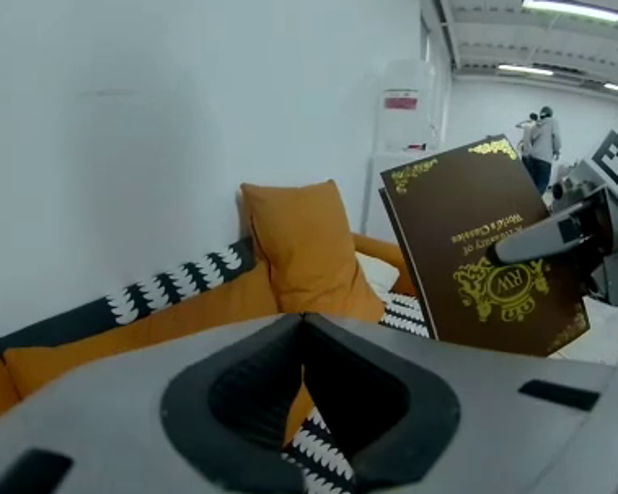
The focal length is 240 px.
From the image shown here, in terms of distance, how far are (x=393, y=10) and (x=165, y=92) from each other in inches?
66.19

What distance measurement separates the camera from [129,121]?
1.096ft

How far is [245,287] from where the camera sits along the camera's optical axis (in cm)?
54.8

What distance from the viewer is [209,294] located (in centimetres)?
49.9

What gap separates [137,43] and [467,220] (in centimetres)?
57.1

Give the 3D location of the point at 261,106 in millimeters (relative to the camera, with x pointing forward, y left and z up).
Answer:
(572, 126, 369)

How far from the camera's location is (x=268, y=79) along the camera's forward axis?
555 millimetres

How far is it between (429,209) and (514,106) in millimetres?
6662

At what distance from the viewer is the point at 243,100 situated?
1.700 feet

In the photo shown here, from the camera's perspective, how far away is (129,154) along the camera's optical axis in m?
0.358

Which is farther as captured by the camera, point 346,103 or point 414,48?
point 414,48

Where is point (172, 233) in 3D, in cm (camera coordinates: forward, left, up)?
(48.6, 29.2, 2.0)

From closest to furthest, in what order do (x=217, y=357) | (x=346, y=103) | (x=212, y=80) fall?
1. (x=217, y=357)
2. (x=212, y=80)
3. (x=346, y=103)

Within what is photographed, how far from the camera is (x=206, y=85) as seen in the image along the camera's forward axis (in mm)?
425

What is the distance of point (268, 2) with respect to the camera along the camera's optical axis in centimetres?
44.6

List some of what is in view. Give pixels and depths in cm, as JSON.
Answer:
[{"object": "seat", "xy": [406, 310], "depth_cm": 83.1}, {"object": "book", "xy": [488, 251], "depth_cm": 22.4}]

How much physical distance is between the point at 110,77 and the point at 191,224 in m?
0.340

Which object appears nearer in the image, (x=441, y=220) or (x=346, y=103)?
(x=441, y=220)
